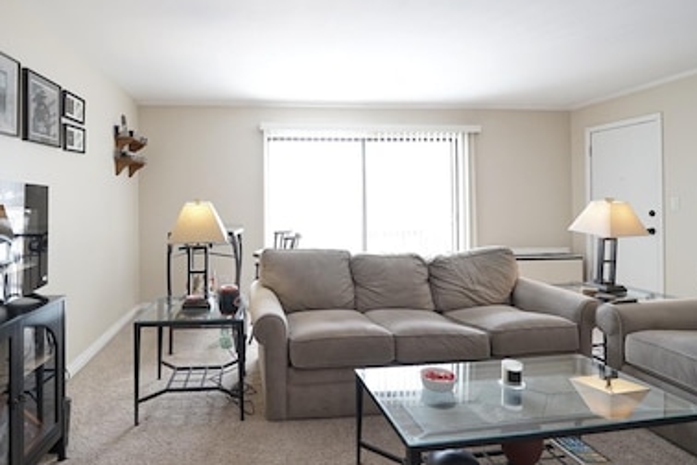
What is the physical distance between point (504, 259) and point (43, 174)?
3.26m

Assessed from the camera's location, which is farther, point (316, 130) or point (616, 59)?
point (316, 130)

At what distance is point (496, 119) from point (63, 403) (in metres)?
5.31

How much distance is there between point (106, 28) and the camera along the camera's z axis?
2.68m

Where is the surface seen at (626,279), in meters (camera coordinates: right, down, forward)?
(2.88, 0.46, 5.26)

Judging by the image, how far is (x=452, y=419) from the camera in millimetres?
1804

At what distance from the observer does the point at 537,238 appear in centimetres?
592

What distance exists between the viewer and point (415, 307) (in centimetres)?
330

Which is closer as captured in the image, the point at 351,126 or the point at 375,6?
the point at 375,6

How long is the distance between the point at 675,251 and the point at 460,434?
4006 millimetres

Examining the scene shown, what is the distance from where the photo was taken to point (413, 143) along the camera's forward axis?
18.2 feet

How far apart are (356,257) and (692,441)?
200 cm

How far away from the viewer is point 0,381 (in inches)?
64.3

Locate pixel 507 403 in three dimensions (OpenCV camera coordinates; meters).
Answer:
(0.62, 0.68, 1.99)

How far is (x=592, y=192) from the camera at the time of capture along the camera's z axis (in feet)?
18.4

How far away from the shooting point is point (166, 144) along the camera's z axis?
482cm

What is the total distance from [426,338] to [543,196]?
3834 millimetres

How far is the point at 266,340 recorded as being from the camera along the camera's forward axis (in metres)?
2.54

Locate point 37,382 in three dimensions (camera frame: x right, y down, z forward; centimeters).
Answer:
(-139, 66, 191)

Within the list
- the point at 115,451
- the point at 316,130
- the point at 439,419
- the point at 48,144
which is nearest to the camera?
the point at 439,419

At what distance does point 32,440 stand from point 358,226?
4.00m

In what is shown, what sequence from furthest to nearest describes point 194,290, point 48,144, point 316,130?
point 316,130
point 194,290
point 48,144

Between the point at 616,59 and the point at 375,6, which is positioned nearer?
the point at 375,6
